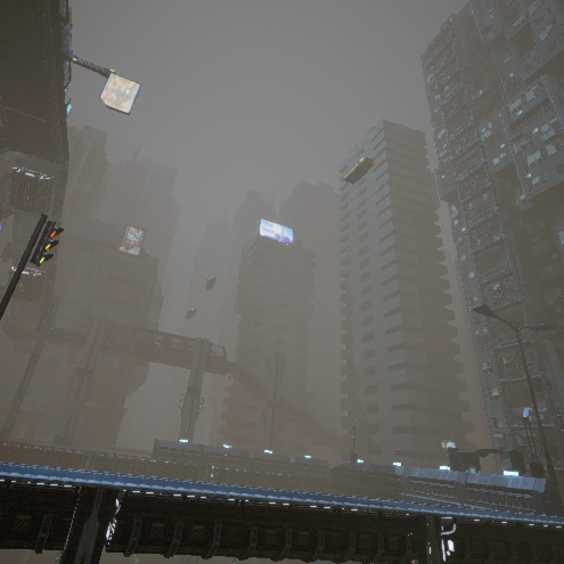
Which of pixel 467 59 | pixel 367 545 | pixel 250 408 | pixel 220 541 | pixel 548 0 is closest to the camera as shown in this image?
pixel 220 541

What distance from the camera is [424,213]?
7445 cm

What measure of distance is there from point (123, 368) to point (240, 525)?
61.2 meters

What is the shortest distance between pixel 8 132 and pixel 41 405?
48.2 metres

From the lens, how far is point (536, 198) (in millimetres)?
43031

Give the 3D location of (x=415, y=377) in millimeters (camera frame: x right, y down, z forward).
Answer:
(19715, 14161, 57879)

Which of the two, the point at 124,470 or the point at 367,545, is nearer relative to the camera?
the point at 367,545

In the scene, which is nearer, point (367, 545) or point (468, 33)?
point (367, 545)

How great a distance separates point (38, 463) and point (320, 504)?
38.3 m

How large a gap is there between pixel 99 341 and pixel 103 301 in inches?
720

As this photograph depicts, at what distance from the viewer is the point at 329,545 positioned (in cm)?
1428

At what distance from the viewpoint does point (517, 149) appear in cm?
4590

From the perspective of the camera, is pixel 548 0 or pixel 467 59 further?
pixel 467 59

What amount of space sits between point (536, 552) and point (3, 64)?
1762 inches

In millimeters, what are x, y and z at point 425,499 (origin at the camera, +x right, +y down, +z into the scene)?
(11742, 17998, 32743)

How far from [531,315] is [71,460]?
172ft

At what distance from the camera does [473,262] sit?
2027 inches

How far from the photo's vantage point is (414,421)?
54883 millimetres

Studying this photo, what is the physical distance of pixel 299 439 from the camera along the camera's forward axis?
77.1 m

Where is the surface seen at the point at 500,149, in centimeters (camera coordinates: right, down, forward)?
(2752, -1700, 4798)

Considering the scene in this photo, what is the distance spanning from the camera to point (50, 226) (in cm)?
1621

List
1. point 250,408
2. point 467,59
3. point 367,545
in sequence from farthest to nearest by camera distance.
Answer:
point 250,408
point 467,59
point 367,545

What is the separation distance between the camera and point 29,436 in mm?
59470
